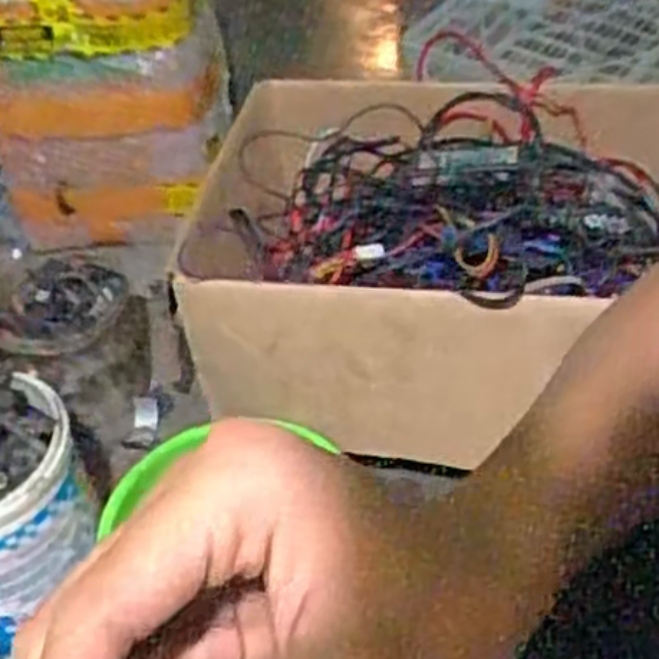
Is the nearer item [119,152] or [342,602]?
[342,602]

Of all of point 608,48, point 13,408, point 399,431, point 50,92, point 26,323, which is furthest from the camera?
point 608,48

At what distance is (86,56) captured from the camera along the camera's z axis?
1.163 m

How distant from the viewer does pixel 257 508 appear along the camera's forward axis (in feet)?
0.698

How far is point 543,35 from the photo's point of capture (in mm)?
1512

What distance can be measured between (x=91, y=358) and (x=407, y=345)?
365 millimetres

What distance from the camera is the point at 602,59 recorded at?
1468mm

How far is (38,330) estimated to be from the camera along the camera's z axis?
107.0cm

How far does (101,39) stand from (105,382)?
37.2 centimetres

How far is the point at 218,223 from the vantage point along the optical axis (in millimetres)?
1015

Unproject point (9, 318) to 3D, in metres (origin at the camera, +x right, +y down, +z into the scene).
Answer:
(-0.322, -0.011, 1.062)

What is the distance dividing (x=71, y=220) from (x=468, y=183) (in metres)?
0.592

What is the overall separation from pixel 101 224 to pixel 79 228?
29 mm

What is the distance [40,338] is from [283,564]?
2.962ft

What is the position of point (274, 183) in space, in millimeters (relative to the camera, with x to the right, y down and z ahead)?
(-53, -143, 1025)

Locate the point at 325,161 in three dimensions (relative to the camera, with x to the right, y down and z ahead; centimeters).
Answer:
(-0.4, -16.7, 104.5)

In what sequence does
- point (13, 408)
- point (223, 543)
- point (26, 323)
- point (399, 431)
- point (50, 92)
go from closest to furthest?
point (223, 543) < point (13, 408) < point (399, 431) < point (26, 323) < point (50, 92)

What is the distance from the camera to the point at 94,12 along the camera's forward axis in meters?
1.138

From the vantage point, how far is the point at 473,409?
92.4 cm

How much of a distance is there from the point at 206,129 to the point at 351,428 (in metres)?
0.485

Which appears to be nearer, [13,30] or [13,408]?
[13,408]

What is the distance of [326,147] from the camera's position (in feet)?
3.349

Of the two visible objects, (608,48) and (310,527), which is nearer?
(310,527)
